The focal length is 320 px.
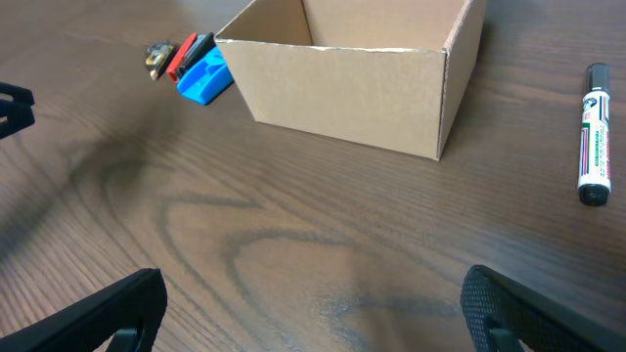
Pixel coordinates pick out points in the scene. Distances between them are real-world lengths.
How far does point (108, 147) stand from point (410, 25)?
0.37 m

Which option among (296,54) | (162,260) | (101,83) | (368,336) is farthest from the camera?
(101,83)

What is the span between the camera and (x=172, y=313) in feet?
0.76

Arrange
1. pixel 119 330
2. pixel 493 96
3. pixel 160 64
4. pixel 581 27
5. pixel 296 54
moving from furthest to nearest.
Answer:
1. pixel 160 64
2. pixel 581 27
3. pixel 493 96
4. pixel 296 54
5. pixel 119 330

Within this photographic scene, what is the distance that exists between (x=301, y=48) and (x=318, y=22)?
5.17 inches

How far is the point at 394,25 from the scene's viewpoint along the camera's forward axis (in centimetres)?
29.6

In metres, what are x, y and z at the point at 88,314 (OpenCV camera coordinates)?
(-0.046, 0.029, 0.066)

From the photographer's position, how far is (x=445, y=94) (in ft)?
0.67

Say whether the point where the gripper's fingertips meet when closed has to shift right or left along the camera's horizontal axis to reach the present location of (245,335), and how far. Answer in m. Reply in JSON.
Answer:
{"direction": "left", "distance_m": 0.043}

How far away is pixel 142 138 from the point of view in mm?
381

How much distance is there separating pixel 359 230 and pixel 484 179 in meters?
0.10

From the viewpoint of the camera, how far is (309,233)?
245mm

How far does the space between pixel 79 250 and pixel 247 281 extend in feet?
0.59

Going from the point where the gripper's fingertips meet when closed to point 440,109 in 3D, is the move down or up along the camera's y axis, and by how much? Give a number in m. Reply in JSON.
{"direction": "up", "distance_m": 0.079}

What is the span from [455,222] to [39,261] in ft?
1.21

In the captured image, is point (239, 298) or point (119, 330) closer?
point (119, 330)

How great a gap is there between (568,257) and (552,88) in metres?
0.16

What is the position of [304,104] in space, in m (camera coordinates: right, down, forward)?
(-0.005, -0.062, 0.278)

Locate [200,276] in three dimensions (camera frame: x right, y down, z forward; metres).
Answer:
(-0.086, 0.079, 0.246)

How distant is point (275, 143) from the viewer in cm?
31.6

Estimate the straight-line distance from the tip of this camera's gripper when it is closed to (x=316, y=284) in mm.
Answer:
131

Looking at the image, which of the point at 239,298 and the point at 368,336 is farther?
the point at 239,298

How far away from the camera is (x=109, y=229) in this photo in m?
0.30

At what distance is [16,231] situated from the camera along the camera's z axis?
1.097 feet

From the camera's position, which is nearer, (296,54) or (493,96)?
(296,54)

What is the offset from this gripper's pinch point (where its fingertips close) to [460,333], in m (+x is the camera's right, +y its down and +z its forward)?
(0.086, 0.056, 0.085)

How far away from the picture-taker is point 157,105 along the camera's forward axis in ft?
1.37
